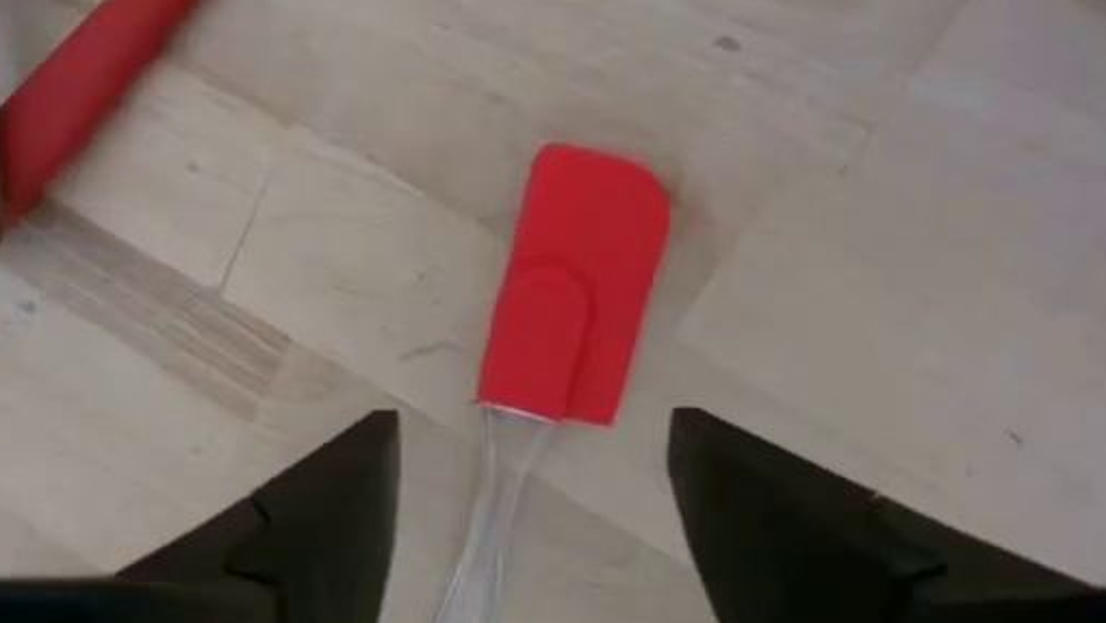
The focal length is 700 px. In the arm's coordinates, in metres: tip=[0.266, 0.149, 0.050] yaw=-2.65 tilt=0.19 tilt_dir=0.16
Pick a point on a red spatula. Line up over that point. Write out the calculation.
Red spatula: at (571, 285)
Spot straight below the gripper: (552, 336)
Gap right in the image ~ 0.004 m
Gap up in the image ~ 0.012 m
Image right, in the arm's axes = (cos(yaw), sin(yaw)) = (cos(-2.65), sin(-2.65)) = (-0.882, -0.472)
Image up, in the arm's axes = (-sin(yaw), cos(yaw)) = (0.472, -0.882)
Move = gap right * image right + gap up * image up = 0.004 * (-0.882, -0.472) + 0.012 * (0.472, -0.882) = (0.002, -0.012) m
New position = tip + move = (0.266, 0.149) + (0.002, -0.012) = (0.268, 0.137) m
Distance to move = sqrt(0.002**2 + (-0.012)**2) = 0.012 m
Lined up before the move (within 0.02 m)? 0.012 < 0.02, so yes
